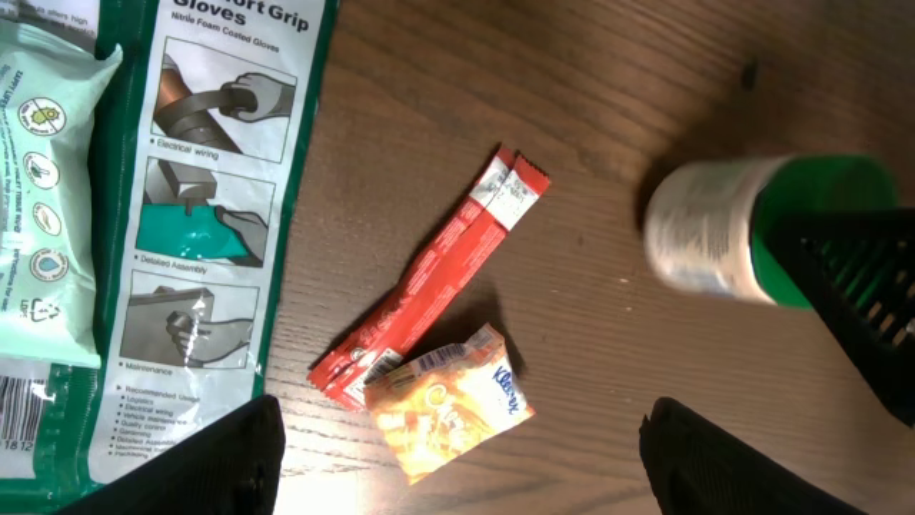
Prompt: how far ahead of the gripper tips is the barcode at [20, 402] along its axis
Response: 74 mm

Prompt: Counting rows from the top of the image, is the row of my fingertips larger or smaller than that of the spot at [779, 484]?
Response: Smaller

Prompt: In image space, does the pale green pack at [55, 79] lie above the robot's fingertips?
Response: Yes

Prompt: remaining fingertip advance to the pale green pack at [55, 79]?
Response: 97 mm

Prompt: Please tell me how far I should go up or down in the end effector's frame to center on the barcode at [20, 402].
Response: Down by 65 mm

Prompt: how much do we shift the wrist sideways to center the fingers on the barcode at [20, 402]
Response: Left by 182 mm

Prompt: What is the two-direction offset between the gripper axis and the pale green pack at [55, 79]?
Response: Left by 138 mm; up by 58 mm

